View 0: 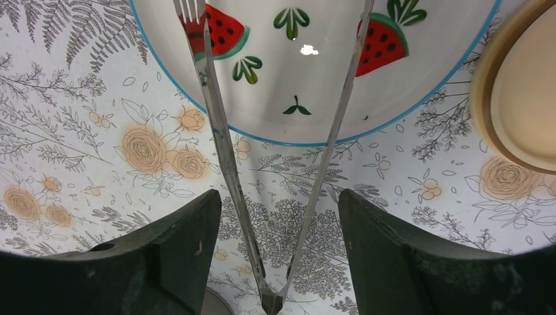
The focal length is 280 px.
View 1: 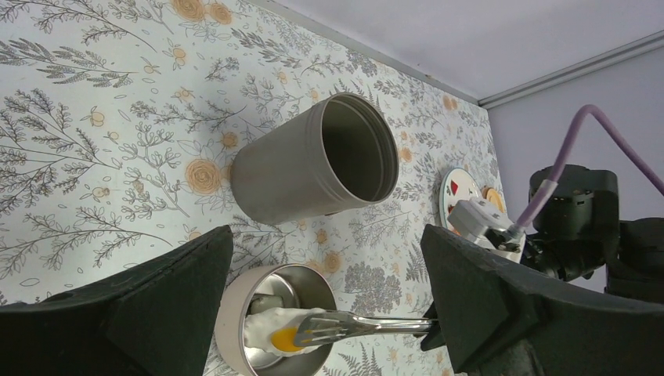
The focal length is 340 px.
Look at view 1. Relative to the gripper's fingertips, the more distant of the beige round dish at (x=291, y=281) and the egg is the beige round dish.
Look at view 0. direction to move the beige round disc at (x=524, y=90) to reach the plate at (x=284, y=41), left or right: left
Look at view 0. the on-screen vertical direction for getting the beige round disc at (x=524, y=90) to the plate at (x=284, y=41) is up
